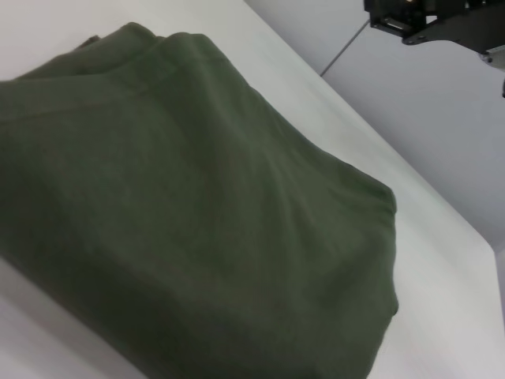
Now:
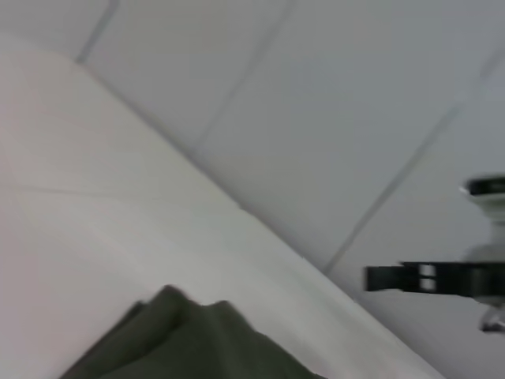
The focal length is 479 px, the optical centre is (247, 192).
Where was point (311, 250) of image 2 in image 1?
[308, 49]
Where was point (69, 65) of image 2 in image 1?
out of view
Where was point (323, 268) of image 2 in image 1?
[319, 71]
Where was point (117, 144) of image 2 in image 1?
out of view
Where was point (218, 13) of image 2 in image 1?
out of view
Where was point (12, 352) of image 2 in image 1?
out of view
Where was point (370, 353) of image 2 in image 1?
[361, 152]
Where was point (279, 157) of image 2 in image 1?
out of view
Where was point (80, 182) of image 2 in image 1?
out of view
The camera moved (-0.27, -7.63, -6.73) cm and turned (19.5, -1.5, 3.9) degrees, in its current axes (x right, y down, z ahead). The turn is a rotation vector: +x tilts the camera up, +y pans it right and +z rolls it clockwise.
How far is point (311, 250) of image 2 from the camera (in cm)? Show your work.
In image 1: (308, 49)
Lens distortion: small
With the camera's turn undone = (308, 49) rotated by (-19.5, 1.5, -3.9) degrees = (314, 212)
Disparity in y = 212 − 250 = -38 px
Pixels from centre = 212 − 192 = 20 px
Depth = (focal length × move down − pixels from centre × move ahead) ÷ disparity = (479 × (-7.63) − 20 × (-6.73)) ÷ (-38) = (-3654.77 − (-134.6)) ÷ (-38) = -3520.17 ÷ (-38) = 92.6 cm
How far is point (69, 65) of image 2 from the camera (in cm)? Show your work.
In image 1: out of view, so can't triangulate
Estimated depth ≈ 110.1 cm
